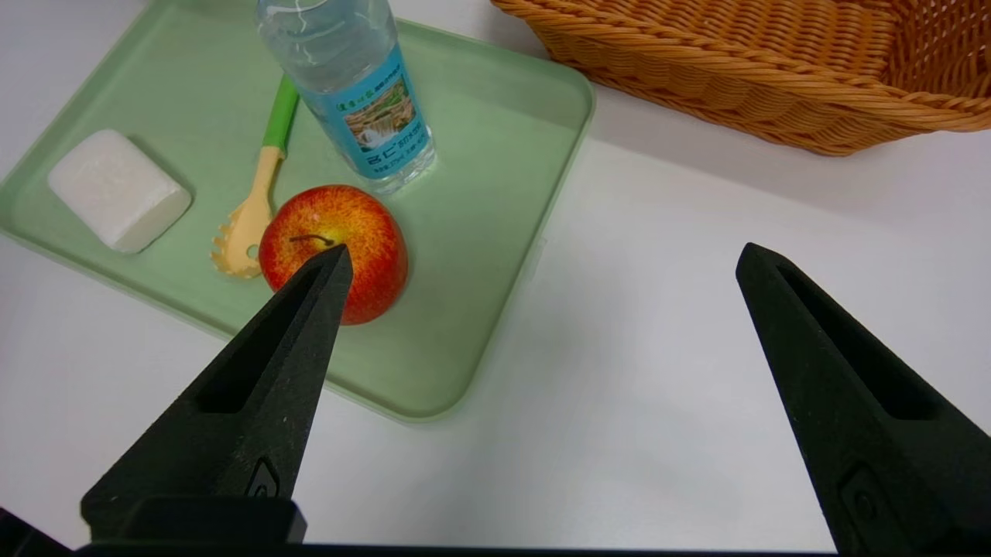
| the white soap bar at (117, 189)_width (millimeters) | 59 |
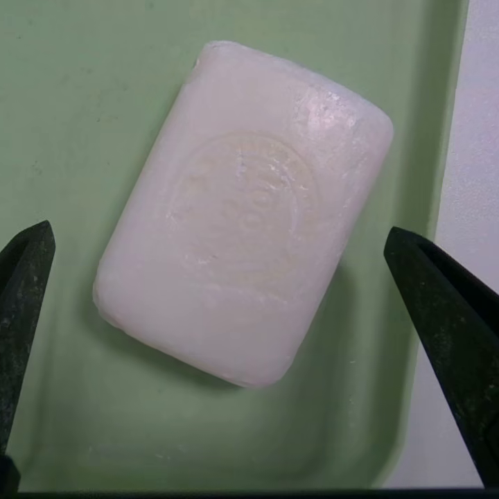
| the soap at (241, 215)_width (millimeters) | 58 |
